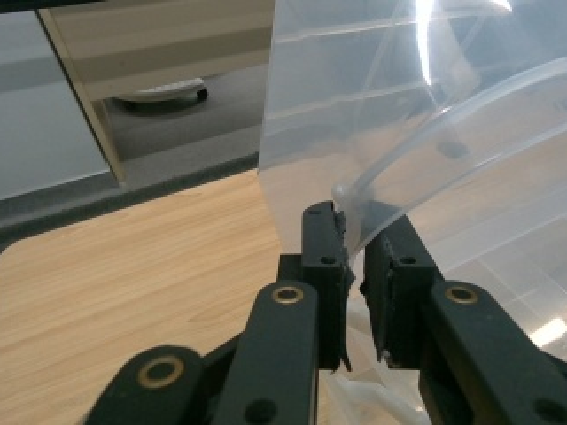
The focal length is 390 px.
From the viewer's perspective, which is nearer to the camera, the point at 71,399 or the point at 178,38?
the point at 71,399

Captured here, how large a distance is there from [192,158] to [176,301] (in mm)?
1270

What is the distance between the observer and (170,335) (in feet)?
1.100

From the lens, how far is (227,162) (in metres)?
1.535

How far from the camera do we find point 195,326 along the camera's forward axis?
0.340 m

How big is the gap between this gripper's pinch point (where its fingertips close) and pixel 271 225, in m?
0.315

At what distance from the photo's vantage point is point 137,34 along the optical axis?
1.206 metres

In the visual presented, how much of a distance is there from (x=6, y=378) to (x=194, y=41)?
119.5cm

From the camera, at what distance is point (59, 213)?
1359mm

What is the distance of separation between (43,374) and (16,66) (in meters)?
1.114

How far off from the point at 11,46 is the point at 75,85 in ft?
0.569

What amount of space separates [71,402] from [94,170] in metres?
1.253

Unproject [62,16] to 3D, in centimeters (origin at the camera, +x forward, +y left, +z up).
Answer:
(110.1, 60.7, 54.2)

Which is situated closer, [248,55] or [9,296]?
[9,296]

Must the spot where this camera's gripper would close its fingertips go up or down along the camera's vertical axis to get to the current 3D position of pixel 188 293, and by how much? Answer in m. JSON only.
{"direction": "down", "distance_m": 0.068}

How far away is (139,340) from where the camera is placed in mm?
334

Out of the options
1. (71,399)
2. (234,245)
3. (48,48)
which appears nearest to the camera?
(71,399)

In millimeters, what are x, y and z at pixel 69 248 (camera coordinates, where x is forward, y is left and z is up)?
(418, 223, -38)

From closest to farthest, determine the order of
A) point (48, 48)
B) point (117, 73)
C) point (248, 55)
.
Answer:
1. point (48, 48)
2. point (117, 73)
3. point (248, 55)

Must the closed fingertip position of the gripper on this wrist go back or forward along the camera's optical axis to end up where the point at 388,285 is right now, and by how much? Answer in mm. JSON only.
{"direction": "back", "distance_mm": 36}

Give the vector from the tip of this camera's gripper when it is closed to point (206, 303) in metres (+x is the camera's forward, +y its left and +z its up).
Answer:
(0.244, 0.087, -0.076)

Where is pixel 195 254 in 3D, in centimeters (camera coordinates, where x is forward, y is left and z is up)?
(40.2, 8.9, -4.3)

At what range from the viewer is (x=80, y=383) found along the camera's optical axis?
1.018 ft

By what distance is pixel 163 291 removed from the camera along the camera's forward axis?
370mm

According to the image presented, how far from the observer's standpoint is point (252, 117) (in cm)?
177.2

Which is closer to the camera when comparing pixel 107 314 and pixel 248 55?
pixel 107 314

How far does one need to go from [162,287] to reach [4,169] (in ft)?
3.960
